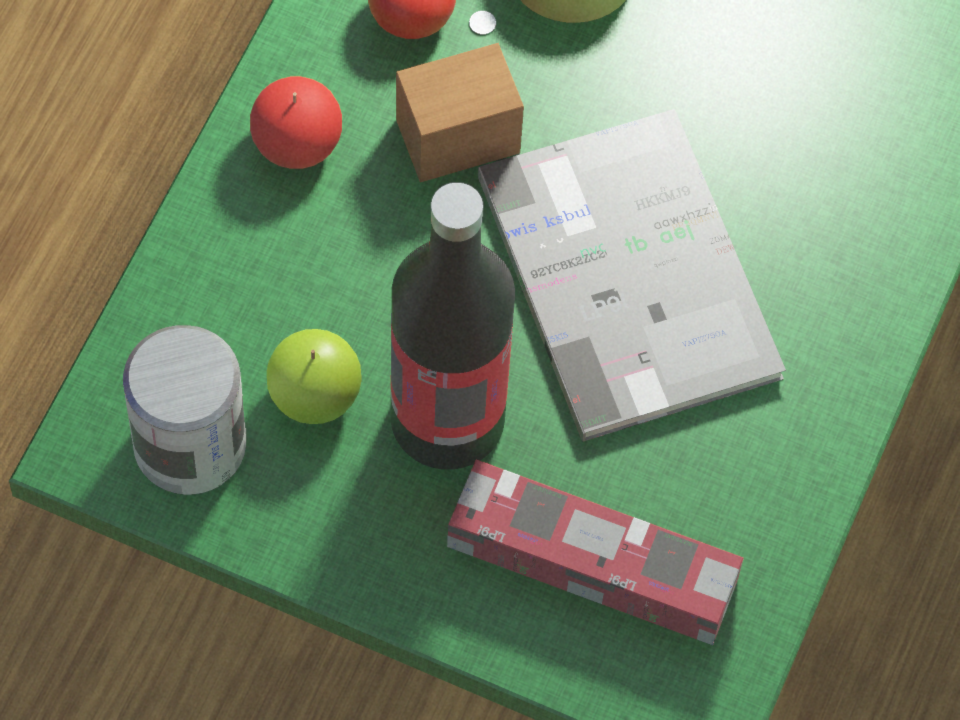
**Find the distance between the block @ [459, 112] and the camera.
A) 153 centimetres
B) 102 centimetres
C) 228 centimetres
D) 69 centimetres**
C)

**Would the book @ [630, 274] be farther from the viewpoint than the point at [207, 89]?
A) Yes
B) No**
B)

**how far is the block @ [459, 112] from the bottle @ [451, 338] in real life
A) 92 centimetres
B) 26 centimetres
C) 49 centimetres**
B)

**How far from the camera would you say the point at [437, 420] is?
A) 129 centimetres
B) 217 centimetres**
B)

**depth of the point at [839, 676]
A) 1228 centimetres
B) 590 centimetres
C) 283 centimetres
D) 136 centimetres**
C)

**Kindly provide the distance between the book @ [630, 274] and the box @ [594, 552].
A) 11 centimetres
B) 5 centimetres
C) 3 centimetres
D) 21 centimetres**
D)

